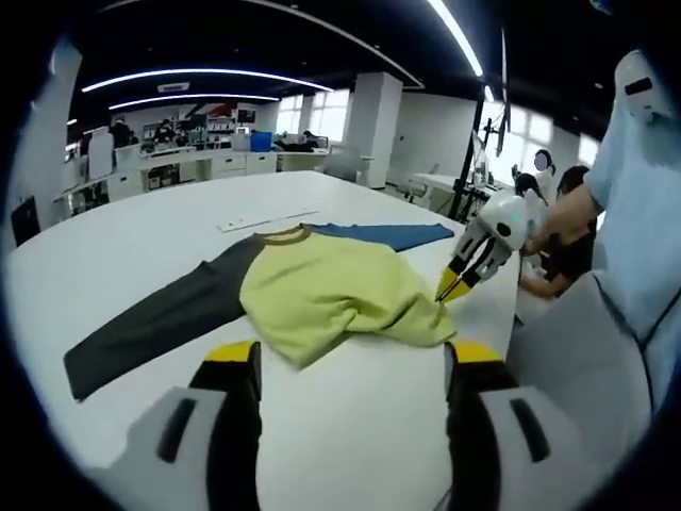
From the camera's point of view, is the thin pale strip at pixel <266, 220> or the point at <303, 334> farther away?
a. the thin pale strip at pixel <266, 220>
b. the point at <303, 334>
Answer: a
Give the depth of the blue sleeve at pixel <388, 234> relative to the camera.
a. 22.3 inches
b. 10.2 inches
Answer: a
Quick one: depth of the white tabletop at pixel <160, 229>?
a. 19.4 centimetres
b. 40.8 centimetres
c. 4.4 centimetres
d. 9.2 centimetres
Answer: b
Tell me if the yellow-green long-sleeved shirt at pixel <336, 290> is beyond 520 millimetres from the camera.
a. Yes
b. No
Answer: b
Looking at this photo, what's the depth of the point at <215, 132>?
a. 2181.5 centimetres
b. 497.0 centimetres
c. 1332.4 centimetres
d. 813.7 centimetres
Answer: b
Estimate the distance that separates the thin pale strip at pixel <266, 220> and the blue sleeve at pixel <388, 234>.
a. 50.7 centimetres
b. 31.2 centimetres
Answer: b
